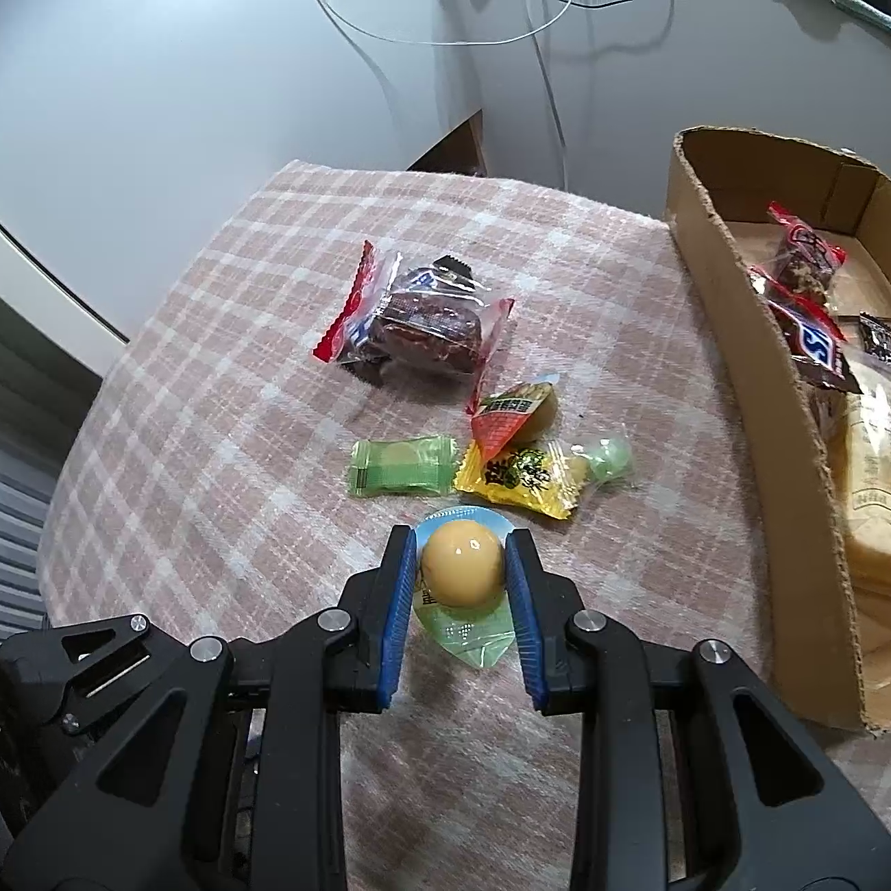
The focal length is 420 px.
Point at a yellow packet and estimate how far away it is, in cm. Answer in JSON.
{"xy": [521, 475], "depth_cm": 15.3}
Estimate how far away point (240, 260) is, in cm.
27.7
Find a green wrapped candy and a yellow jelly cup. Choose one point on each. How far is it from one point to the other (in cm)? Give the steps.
Green wrapped candy: at (401, 466), depth ≈ 17.1 cm
Yellow jelly cup: at (461, 564), depth ≈ 11.5 cm
Offset in the image plane ≈ 3.3 cm
Depth offset = 17.1 - 11.5 = 5.6 cm
Total distance = √(offset in the image plane² + depth offset²) = √(3.3² + 5.6²) = 6.5 cm
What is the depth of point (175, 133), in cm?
23.5
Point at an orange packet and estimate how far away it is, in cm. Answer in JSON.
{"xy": [511, 411], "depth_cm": 14.8}
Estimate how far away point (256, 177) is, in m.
0.33
